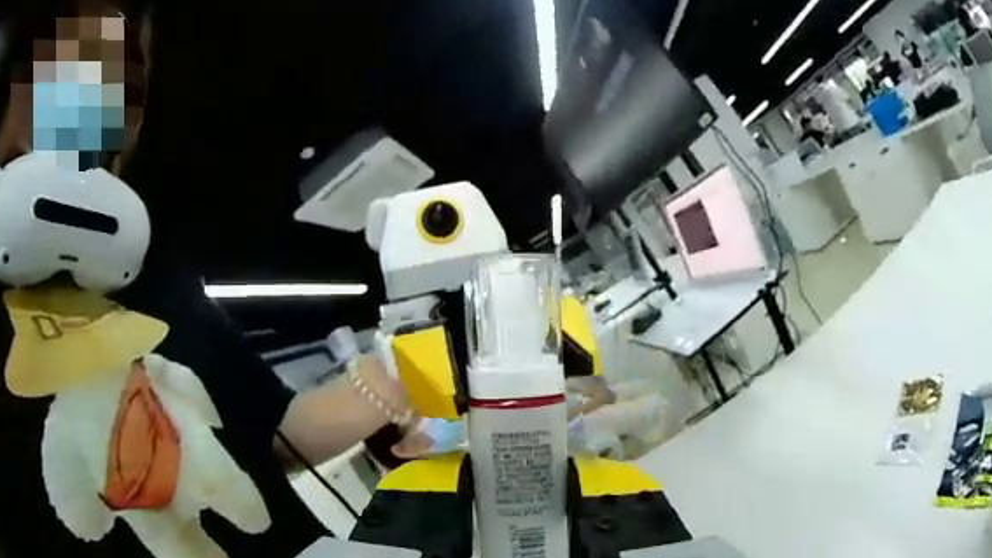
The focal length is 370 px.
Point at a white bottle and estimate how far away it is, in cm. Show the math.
Position in the image: (516, 378)
Edges: (470, 433), (566, 428)
Size in the image = √((566 − 470)² + (433 − 428)²) = 96 px
Physical size ≈ 2.7 cm
Distance from the camera = focal length × physical size / size in the image = 370 × 2.7 / 96 = 10.4 cm
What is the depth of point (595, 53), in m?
0.634
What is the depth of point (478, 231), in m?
0.214
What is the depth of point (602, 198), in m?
1.014
